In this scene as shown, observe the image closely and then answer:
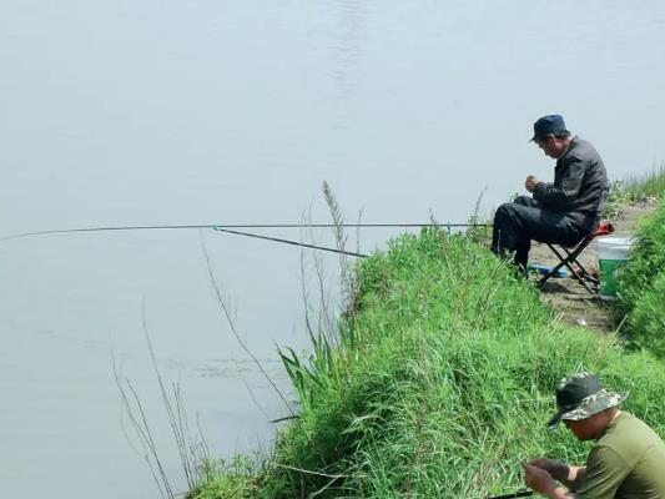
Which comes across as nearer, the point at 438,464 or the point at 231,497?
the point at 438,464

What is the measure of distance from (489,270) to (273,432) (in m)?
2.01

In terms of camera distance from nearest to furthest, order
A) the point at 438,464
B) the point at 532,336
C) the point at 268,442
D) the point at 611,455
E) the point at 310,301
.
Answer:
1. the point at 611,455
2. the point at 438,464
3. the point at 532,336
4. the point at 268,442
5. the point at 310,301

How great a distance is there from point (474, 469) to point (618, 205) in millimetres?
13439

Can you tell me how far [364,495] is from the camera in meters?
10.7

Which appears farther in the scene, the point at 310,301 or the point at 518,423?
the point at 310,301

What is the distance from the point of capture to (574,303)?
672 inches

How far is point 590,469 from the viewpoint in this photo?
26.8ft

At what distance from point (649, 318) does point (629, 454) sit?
6835 millimetres

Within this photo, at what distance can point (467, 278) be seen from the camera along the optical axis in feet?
44.4

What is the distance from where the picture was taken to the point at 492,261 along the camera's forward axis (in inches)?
643

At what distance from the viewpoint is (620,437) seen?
26.6 feet

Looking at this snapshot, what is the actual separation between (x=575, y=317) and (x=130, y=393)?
3.17m

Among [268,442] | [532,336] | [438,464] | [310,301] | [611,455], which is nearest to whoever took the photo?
[611,455]

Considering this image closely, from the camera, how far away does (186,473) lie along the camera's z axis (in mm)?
12994

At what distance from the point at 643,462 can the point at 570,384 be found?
1.59 feet

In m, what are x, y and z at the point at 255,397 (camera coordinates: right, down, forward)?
(-0.53, 1.01, 15.93)

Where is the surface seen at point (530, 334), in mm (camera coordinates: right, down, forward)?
(1069, 461, 12534)

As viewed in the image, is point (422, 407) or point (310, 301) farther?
point (310, 301)

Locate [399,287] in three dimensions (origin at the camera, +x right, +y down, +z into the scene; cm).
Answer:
(43, 24, 1494)

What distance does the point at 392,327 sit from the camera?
13.3 m

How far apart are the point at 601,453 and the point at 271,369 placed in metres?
8.76

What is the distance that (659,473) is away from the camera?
803 centimetres
